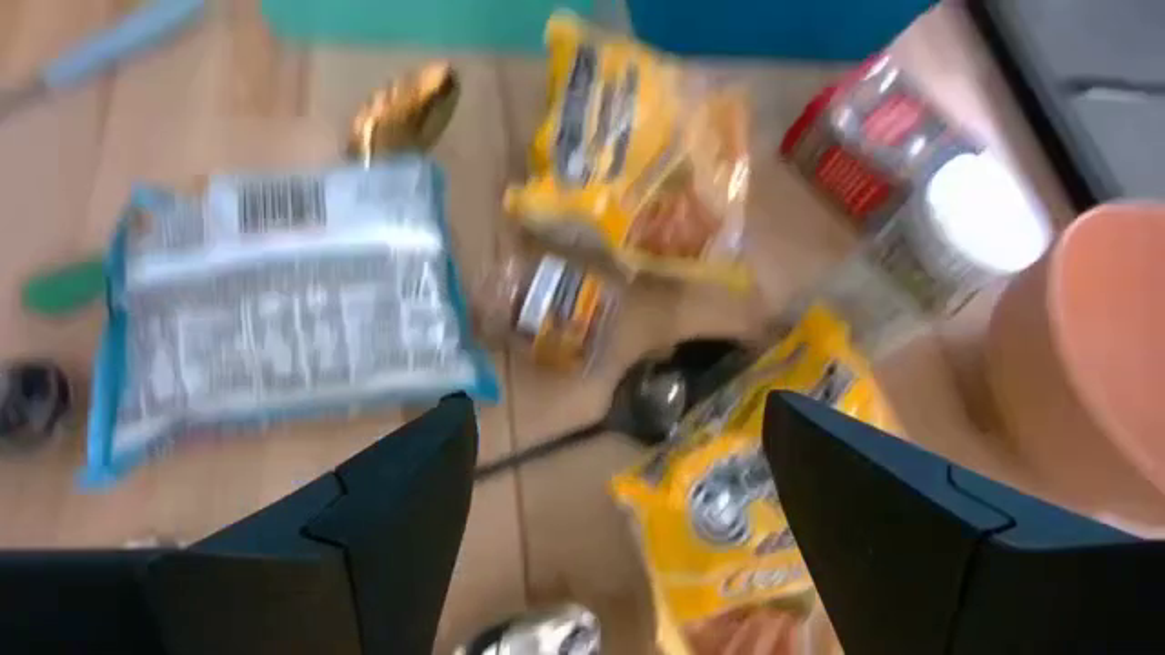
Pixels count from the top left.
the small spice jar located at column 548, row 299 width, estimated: 53 millimetres
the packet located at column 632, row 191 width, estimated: 99 millimetres
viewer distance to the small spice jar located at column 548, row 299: 234 millimetres
